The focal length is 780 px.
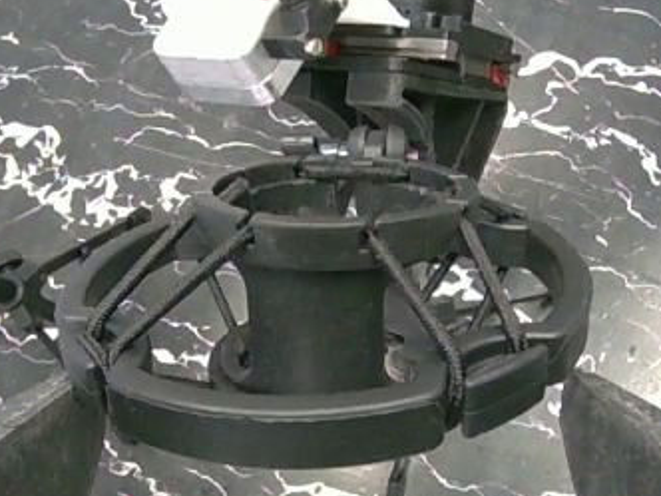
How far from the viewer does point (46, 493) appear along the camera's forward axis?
0.393 ft

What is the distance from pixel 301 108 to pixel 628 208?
29.6cm

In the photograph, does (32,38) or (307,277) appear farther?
(32,38)

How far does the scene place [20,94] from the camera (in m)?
0.619

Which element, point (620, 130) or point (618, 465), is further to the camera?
point (620, 130)

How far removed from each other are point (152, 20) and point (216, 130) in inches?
4.37

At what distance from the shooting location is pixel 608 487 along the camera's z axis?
123 mm

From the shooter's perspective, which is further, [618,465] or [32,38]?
[32,38]

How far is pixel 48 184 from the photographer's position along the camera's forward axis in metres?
0.593

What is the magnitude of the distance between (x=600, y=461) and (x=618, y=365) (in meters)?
0.392

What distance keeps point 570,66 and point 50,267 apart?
0.378 metres

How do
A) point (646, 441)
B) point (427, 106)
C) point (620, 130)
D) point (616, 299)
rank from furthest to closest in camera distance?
point (620, 130)
point (616, 299)
point (427, 106)
point (646, 441)

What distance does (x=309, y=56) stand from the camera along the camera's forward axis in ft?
0.791

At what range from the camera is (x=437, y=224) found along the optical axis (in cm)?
13.2

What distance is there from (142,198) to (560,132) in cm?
30.2

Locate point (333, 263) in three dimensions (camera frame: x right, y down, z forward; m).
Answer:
(0.000, 0.002, 0.117)

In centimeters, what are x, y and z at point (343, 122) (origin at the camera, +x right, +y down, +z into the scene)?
(0.5, -5.1, 32.1)

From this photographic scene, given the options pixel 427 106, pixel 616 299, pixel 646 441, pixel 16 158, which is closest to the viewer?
pixel 646 441

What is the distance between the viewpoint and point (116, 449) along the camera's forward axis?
52.5cm

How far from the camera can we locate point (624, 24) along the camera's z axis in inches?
21.95

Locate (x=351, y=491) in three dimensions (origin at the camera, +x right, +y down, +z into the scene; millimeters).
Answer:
(14, 156, 494)

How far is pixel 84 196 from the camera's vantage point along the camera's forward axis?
58.5 centimetres

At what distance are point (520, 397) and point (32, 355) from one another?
0.494 meters
